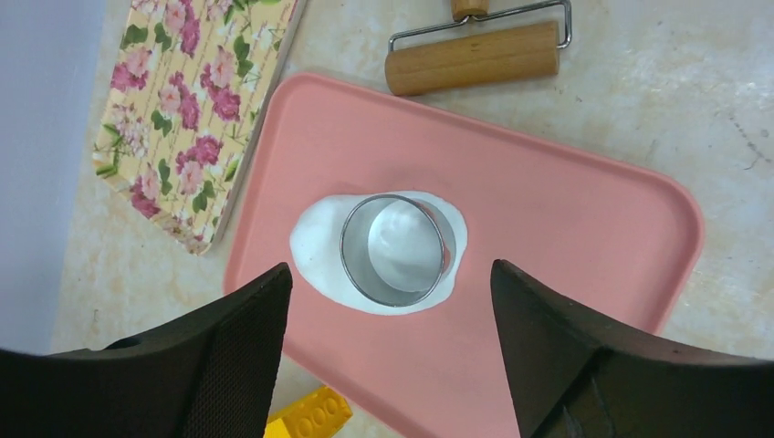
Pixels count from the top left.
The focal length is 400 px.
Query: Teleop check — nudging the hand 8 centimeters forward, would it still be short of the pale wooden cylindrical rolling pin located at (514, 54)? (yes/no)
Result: Yes
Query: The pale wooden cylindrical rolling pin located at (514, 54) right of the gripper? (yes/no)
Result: Yes
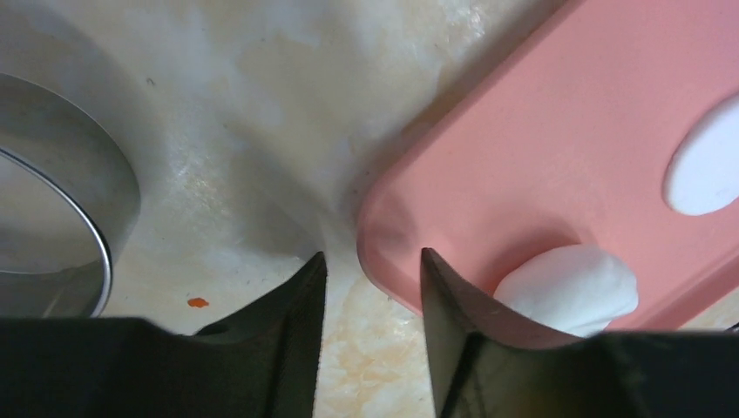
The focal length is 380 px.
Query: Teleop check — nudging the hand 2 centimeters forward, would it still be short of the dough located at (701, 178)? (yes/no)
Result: Yes
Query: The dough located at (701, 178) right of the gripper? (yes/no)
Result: Yes
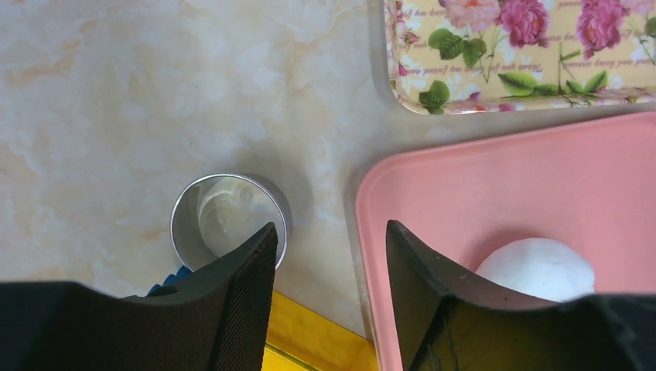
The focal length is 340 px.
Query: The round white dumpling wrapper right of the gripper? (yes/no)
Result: Yes
